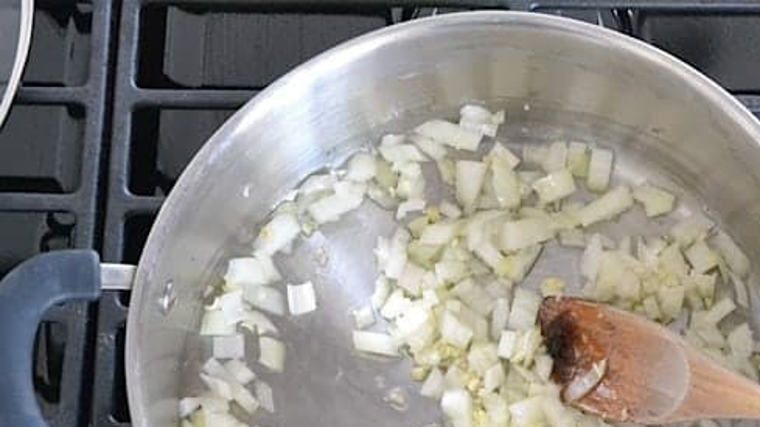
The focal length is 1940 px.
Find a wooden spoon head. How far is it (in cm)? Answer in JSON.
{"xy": [614, 361], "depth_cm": 76.2}
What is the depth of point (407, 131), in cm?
82.0
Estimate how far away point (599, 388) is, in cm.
76.6
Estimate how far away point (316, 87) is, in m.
0.770
